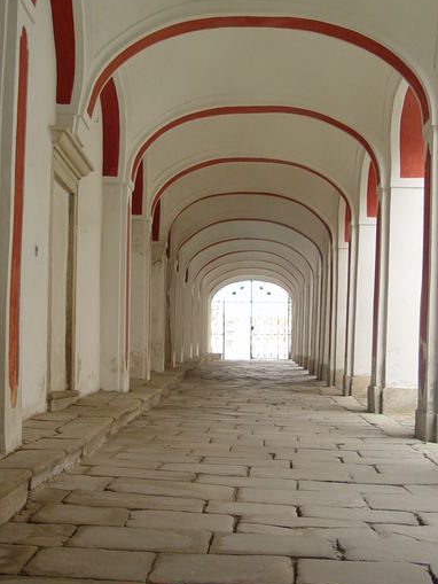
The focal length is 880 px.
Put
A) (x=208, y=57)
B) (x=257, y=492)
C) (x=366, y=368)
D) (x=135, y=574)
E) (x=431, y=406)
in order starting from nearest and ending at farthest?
(x=135, y=574) → (x=257, y=492) → (x=431, y=406) → (x=208, y=57) → (x=366, y=368)

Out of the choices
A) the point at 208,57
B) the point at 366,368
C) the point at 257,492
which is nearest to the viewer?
the point at 257,492

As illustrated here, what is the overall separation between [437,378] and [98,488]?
3.61m

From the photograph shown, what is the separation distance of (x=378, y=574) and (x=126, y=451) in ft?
11.2

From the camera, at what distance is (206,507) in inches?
173

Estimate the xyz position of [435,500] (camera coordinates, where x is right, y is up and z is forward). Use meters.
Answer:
(1.17, -1.13, 4.74)

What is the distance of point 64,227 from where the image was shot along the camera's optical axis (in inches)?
333

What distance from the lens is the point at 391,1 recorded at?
308 inches

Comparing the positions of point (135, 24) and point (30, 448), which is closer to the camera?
point (30, 448)

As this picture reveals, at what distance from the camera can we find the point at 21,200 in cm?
545

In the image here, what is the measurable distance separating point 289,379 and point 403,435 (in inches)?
431

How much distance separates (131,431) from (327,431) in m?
1.82

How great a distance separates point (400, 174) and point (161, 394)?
173 inches

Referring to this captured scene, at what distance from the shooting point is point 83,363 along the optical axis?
953 cm

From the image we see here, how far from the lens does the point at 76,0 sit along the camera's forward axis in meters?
7.62

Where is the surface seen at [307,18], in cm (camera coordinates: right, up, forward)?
(86, 263, 834)

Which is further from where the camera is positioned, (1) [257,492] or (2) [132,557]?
(1) [257,492]

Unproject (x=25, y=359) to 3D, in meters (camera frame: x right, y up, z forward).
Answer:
(-1.48, -0.52, 6.78)

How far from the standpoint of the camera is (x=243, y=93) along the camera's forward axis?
1108 centimetres

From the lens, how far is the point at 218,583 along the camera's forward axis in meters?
3.12

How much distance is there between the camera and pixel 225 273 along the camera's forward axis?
117ft

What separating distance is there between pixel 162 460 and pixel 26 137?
2.60 meters

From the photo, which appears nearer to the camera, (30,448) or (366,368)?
(30,448)
